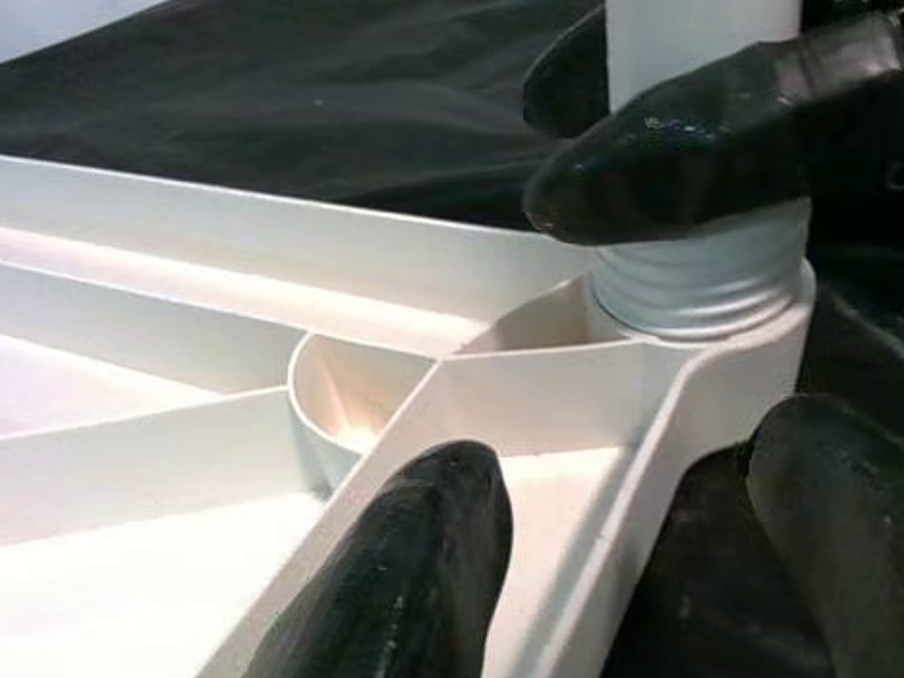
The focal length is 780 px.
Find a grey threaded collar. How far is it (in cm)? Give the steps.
Pixel: (698, 290)
Endpoints: (599, 307), (804, 258)
Span in the image = √((804 - 599)² + (307 - 258)²) = 211 px
Real span ≈ 4.6 cm
Depth = focal length × real span / span in the image = 780 × 4.6 / 211 = 17.0 cm
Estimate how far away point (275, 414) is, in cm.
17.1
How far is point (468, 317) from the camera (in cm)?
22.0
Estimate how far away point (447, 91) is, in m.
0.34
